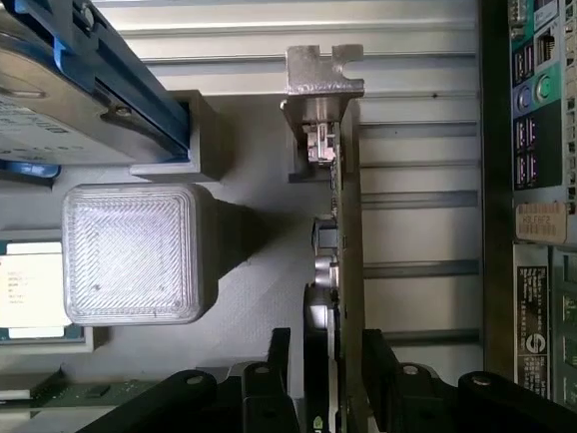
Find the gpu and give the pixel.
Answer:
(344,226)

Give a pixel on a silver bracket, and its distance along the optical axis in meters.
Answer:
(321,76), 0.098 meters

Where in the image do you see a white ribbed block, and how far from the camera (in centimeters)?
(131, 254), 7.9 centimeters

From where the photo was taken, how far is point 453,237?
0.717 feet

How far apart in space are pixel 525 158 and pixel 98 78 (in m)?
0.18

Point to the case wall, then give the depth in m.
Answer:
(494, 176), 0.199 m

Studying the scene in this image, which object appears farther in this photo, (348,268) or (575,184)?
(348,268)

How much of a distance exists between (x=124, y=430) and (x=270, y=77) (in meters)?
0.19

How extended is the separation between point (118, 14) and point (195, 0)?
0.04m

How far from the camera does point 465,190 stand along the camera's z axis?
0.22 m

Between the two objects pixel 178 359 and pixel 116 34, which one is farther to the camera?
pixel 178 359

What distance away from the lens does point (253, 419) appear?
8.4cm

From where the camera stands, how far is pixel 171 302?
79 mm

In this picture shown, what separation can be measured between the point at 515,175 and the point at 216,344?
0.18 meters

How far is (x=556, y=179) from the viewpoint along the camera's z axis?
165 mm

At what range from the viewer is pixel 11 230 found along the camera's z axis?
8.53 inches

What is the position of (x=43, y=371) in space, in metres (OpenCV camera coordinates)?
(-0.134, 0.085, 0.216)

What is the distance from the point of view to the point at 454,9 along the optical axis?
0.720ft

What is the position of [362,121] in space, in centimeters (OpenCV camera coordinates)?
(4.2, -5.4, 22.1)

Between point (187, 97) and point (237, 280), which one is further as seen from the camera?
point (237, 280)

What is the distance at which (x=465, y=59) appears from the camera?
21.9cm
